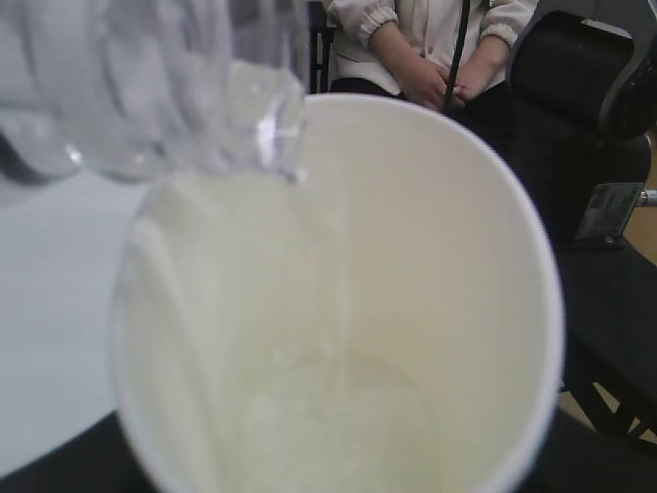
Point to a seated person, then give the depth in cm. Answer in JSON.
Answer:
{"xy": [431, 52], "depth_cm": 107.6}

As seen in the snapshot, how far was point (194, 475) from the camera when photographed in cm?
8.3

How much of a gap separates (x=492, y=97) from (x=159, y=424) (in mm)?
1159

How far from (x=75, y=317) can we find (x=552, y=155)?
352 millimetres

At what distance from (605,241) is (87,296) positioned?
0.390 metres

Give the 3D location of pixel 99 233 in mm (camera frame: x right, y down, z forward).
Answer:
(-205, 4, 453)

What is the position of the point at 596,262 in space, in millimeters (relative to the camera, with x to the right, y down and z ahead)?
(195, 24, 371)

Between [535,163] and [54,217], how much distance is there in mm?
411

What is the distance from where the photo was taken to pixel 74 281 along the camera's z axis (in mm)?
404

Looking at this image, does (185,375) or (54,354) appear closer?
(185,375)

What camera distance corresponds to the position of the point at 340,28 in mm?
1111

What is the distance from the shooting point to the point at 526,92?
32.0 cm

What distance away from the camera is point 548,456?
0.225 ft

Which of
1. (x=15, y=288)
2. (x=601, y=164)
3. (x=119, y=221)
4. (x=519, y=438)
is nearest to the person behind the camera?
(x=519, y=438)

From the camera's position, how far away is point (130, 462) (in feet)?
0.222

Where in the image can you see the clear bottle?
[155,83]

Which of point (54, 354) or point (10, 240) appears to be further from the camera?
point (10, 240)

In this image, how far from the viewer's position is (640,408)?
1.000 ft

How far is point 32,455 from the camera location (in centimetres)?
28.9
